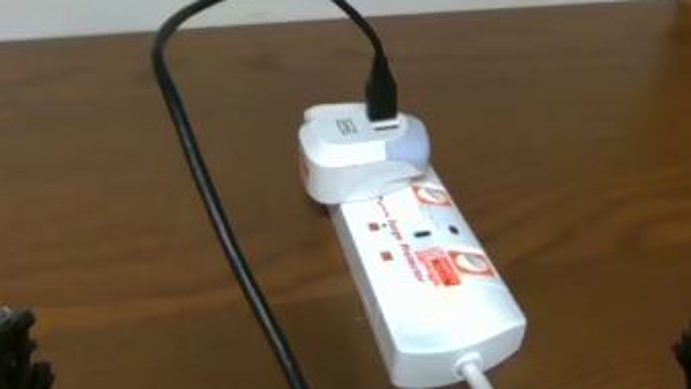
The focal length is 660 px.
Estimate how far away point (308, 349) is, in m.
0.302
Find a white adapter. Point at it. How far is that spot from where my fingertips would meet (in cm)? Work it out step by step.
Where the fingertips would meet: at (345, 370), depth ≈ 9.5 cm
White adapter: at (363, 157), depth ≈ 34.9 cm
Forward = object depth - fingertip depth = 34.9 - 9.5 = 25.4 cm
Right of the fingertips ≈ 0.9 cm
Down from the fingertips ≈ -1.9 cm
Distance = √(forward² + right² + down²) = √(25.4² + 0.9² + (-1.9)²) = 25.5 cm
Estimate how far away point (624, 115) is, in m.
0.495
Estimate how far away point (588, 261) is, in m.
0.358
